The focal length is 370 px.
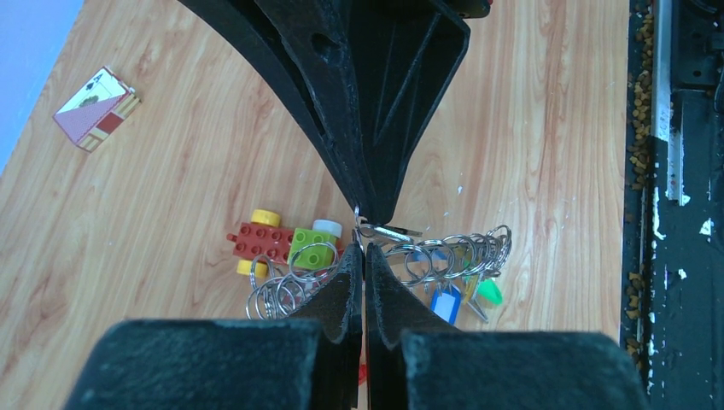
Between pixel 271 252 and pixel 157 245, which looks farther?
pixel 157 245

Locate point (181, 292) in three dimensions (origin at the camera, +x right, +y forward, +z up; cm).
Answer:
(-18.9, 37.1, -8.5)

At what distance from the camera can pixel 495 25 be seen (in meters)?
0.386

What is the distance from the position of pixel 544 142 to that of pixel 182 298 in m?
0.383

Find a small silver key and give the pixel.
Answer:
(389, 234)

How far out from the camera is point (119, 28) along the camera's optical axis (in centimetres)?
50.2

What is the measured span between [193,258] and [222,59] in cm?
24.4

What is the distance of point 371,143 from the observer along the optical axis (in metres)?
0.127

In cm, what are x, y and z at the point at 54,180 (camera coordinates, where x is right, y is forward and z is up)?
(-38.6, 44.8, 3.4)

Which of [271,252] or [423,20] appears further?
[271,252]

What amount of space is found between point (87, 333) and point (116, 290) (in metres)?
0.050

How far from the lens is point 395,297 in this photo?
94 millimetres

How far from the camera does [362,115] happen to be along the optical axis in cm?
11.8

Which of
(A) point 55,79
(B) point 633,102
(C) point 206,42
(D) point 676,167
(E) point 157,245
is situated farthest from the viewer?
(A) point 55,79

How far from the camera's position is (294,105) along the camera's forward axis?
0.395ft

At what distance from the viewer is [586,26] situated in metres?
0.366

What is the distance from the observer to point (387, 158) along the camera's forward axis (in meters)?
0.137

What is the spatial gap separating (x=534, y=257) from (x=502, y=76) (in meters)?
0.182

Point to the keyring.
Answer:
[444, 248]
